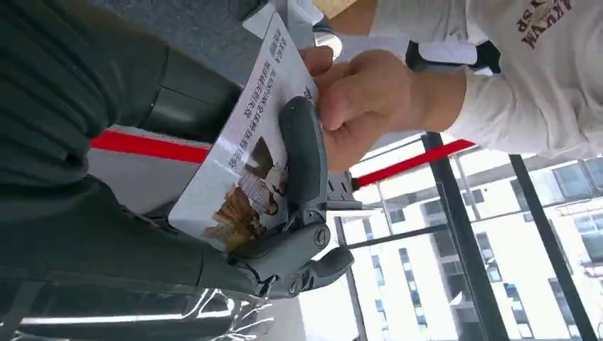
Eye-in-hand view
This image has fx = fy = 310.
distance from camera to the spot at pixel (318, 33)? 170.7 cm
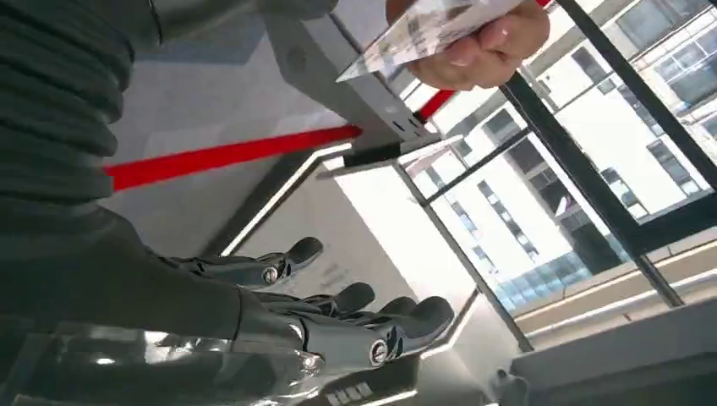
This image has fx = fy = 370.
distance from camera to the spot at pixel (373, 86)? 133.2 cm
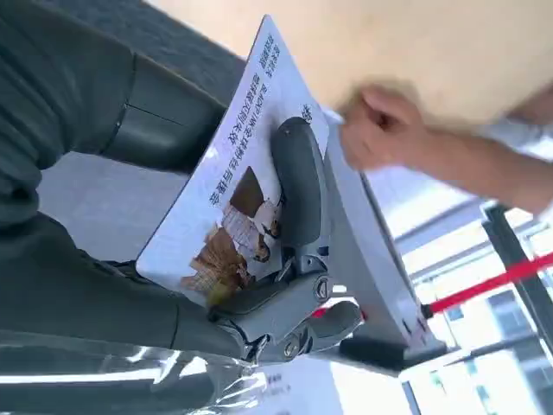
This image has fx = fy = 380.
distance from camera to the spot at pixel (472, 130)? 52.1 cm
